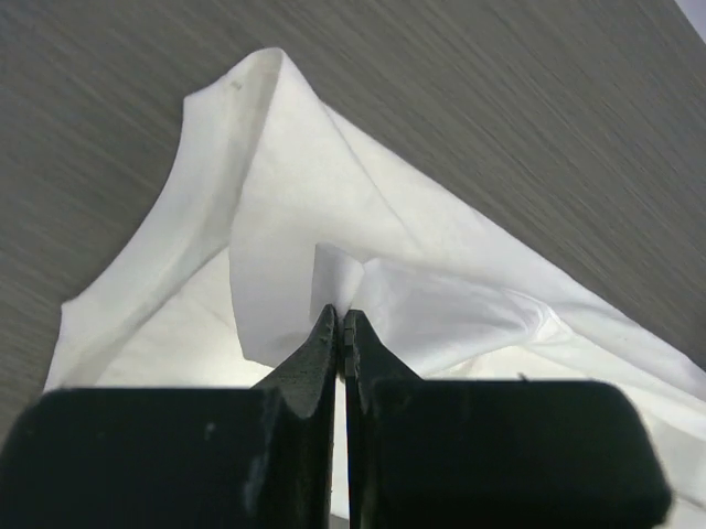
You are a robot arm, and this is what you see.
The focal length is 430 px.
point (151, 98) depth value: 26 centimeters
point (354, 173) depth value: 31 centimeters
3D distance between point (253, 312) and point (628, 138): 40 centimeters
